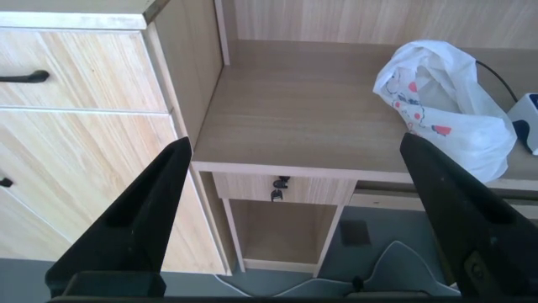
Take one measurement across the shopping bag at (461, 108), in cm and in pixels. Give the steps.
True span ≈ 26.2 cm
Edges: (390, 59), (514, 145)
Apparent span = sqrt((514 - 390)^2 + (145 - 59)^2) = 151 px
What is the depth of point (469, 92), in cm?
55.5
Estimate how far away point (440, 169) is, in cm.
9.9
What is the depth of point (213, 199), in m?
0.629
